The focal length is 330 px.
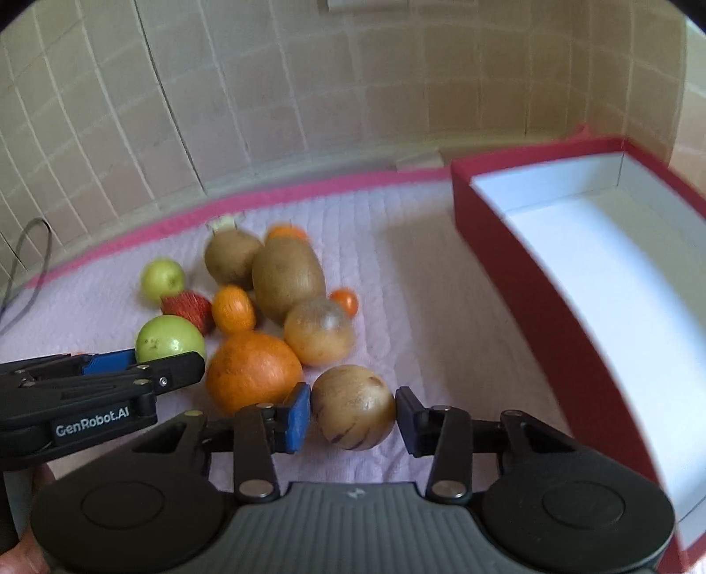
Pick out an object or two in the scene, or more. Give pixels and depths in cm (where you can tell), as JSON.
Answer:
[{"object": "round tan fruit", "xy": [353, 406], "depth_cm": 12.0}, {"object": "big orange", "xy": [252, 377], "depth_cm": 16.3}, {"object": "strawberry", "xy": [188, 309], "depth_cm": 22.7}, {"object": "open red box", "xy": [609, 283], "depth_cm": 21.0}, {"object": "black cable", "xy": [49, 238]}]

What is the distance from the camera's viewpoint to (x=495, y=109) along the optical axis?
0.34 metres

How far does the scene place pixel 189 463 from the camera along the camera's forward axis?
0.06 m

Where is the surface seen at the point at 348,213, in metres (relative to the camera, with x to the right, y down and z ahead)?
(-0.009, -0.102, 0.335)

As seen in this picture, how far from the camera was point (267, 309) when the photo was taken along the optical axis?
229mm

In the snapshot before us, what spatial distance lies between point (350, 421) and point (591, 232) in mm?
278

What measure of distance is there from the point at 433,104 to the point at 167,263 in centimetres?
34.2

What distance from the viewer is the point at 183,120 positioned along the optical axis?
0.30 m

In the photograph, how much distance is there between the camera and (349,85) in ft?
1.00

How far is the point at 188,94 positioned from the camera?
0.28m

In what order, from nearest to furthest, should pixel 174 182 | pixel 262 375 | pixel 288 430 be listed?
pixel 288 430
pixel 262 375
pixel 174 182

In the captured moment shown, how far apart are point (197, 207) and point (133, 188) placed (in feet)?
0.33

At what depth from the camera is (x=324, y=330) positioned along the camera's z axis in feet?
0.63

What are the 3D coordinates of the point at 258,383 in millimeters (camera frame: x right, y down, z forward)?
(-51, 37, 163)

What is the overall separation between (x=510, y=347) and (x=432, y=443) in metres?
0.14

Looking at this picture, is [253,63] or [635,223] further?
[253,63]

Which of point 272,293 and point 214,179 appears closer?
point 272,293

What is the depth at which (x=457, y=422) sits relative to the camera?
86mm
